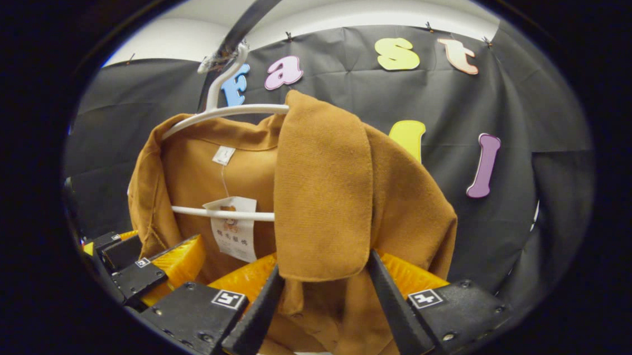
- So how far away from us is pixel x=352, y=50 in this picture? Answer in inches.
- 24.3 in
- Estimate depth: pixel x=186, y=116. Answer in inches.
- 5.1 in
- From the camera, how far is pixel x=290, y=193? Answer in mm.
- 93 mm
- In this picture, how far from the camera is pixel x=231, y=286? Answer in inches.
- 2.8 in
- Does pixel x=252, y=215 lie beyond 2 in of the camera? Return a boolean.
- True
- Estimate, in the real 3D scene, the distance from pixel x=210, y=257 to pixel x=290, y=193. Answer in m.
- 0.134 m
